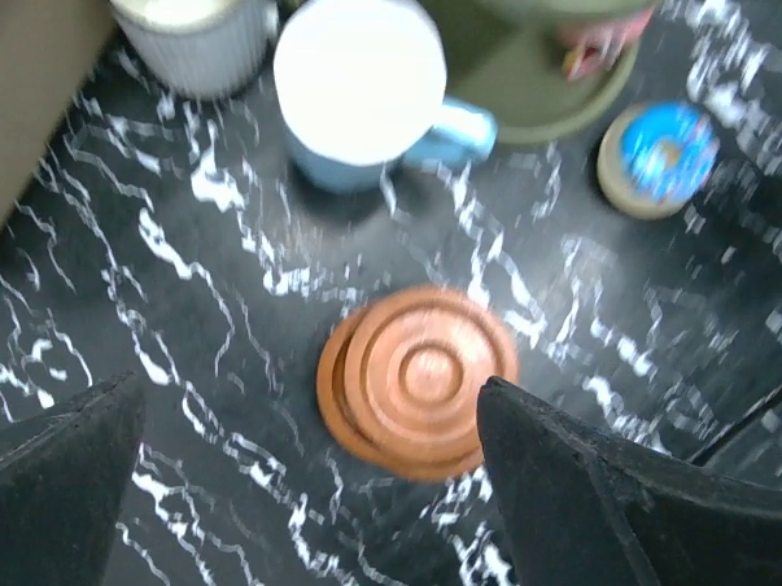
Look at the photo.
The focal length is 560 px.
Prompt: If the wrist camera were aimed at the blue donut, which way should it pan to aim at the mug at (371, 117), right or left?
Response: left

Prompt: Do you agree or disagree: the gripper isn't to the right of the blue donut in the wrist camera image.
Response: agree

